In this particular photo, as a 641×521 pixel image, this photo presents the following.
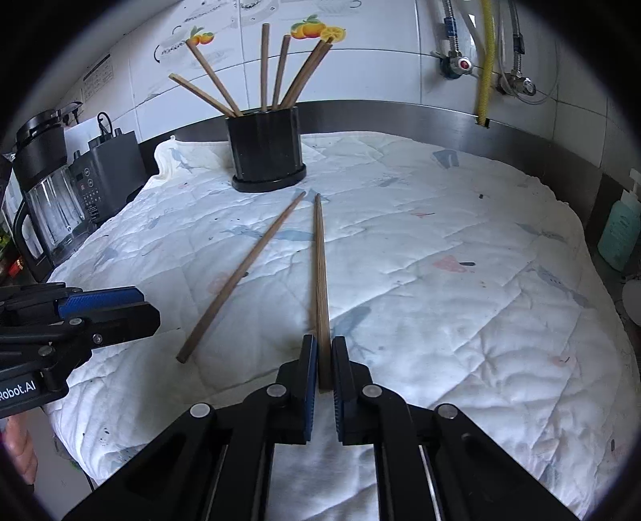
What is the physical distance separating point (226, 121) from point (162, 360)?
298 millimetres

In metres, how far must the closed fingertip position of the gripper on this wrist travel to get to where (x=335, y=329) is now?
0.014

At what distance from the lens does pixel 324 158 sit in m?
0.398

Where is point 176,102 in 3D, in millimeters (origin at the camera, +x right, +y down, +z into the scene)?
(-324, -390, 375)

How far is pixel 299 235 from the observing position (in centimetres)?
21.9

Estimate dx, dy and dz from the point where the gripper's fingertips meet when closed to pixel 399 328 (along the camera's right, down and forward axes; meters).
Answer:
(0.044, -0.007, 0.005)

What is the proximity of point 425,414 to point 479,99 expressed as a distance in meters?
0.509

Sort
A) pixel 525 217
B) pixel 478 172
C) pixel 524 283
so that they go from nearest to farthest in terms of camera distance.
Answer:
pixel 524 283, pixel 525 217, pixel 478 172

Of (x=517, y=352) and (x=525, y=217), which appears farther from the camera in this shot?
(x=525, y=217)

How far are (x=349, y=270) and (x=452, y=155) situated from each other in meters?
0.325

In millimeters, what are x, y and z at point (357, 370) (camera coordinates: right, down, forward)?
(14, 38, 94)

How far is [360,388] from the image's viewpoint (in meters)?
0.082

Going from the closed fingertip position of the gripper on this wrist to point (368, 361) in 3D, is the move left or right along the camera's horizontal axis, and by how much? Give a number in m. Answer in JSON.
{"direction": "right", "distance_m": 0.023}

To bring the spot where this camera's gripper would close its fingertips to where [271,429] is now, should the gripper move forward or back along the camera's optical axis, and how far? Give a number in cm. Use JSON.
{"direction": "back", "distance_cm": 6.5}

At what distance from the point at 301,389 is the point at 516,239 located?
0.841ft

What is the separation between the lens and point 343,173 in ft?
1.128

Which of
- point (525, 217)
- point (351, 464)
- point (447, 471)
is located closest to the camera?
point (447, 471)

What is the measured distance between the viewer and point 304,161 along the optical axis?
1.301 ft

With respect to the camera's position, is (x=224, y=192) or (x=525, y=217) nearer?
(x=525, y=217)

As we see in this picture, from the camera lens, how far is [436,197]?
27.2 cm

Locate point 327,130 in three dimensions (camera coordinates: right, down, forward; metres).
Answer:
(0.010, -0.261, 0.383)

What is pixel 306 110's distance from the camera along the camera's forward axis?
36.3cm

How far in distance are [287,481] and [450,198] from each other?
0.318 metres

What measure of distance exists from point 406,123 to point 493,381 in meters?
0.411

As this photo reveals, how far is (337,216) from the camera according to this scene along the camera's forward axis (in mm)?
242

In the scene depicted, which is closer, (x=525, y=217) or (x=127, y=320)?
(x=127, y=320)

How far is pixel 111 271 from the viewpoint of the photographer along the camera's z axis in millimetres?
201
